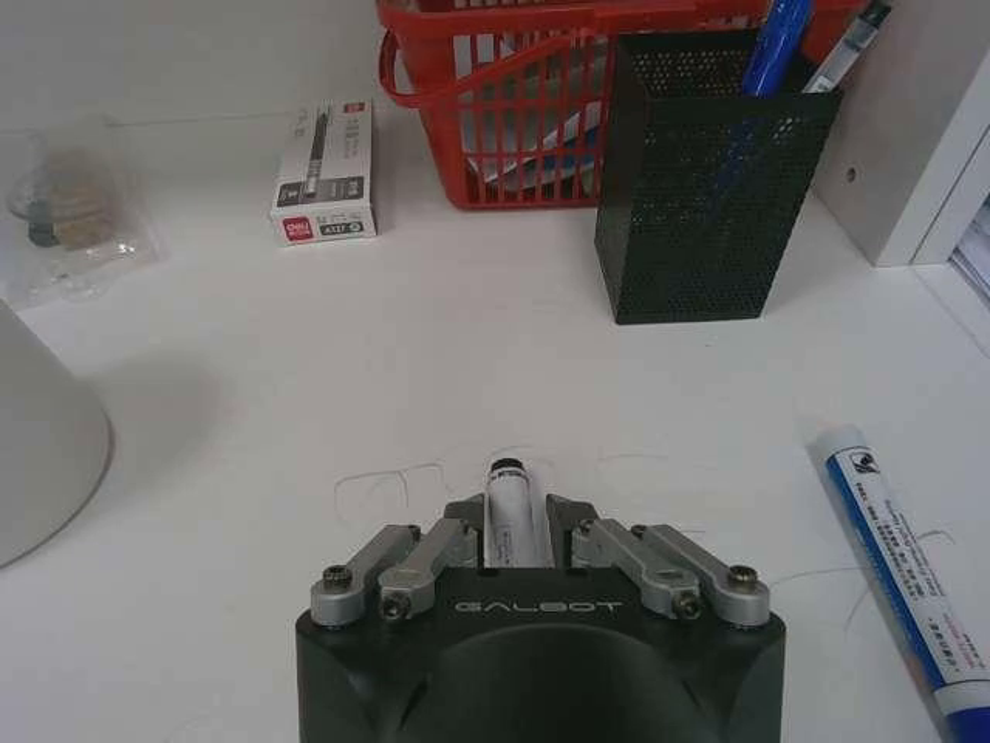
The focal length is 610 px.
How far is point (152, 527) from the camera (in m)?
0.231
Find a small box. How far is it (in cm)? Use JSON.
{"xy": [320, 202], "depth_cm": 34.2}
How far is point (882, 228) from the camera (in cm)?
30.9
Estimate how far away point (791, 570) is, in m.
0.209
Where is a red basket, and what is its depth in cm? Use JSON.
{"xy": [511, 76], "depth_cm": 29.6}
